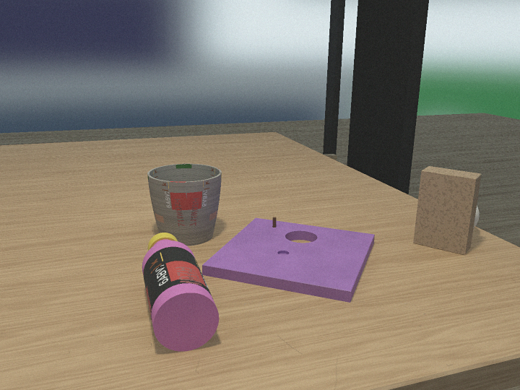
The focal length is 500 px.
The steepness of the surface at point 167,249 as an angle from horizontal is 7 deg.
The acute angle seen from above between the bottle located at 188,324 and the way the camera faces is 17 deg.
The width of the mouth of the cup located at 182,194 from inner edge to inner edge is 7.8 centimetres.
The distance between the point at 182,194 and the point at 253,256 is 10.0 centimetres.
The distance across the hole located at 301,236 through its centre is 3.6 centimetres.
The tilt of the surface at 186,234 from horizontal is 79 deg.
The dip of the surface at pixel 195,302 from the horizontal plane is 90 deg.
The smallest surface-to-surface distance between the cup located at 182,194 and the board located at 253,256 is 2.9 centimetres.
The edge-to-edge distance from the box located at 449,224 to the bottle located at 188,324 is 25.9 centimetres.
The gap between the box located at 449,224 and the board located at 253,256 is 4.5 centimetres.
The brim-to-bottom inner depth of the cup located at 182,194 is 7.4 centimetres.
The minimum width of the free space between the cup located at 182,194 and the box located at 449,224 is 22.0 centimetres.
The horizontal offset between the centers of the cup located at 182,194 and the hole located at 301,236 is 13.4 centimetres.
